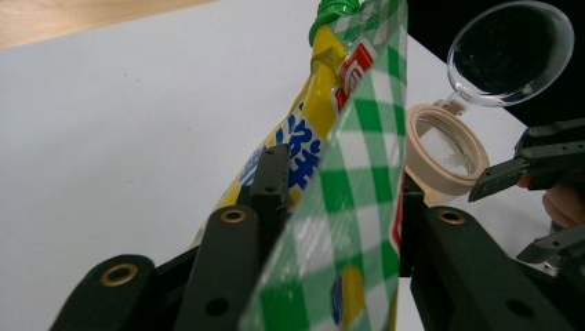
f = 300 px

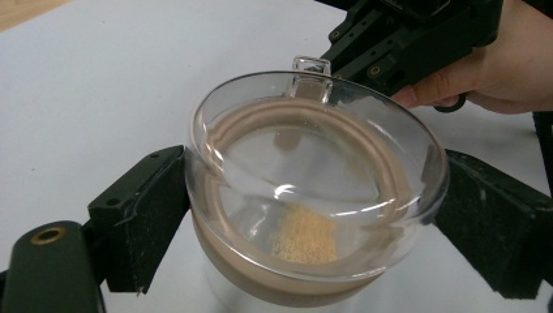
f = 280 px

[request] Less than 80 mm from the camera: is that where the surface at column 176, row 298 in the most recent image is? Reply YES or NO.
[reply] NO
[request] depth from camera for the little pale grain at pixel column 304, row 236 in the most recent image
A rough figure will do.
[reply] About 78 mm
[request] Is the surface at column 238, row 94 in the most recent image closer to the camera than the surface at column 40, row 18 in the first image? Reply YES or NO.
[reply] YES
